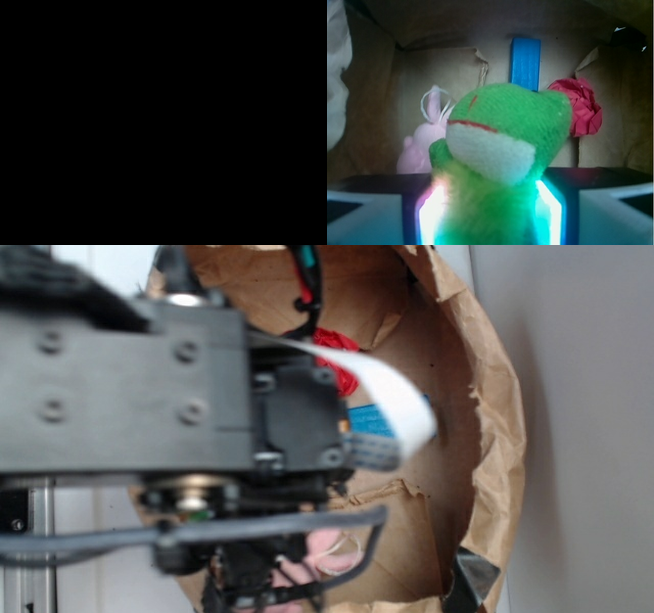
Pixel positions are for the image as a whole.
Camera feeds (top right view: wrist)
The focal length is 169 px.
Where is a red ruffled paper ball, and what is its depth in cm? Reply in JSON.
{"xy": [582, 109], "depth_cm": 14.5}
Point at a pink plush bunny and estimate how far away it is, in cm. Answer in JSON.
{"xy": [421, 142], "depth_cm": 15.5}
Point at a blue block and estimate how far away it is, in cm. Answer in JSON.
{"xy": [525, 62], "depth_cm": 17.8}
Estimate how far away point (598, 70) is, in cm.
18.1
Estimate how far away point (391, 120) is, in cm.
19.2
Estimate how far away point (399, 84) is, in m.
0.199
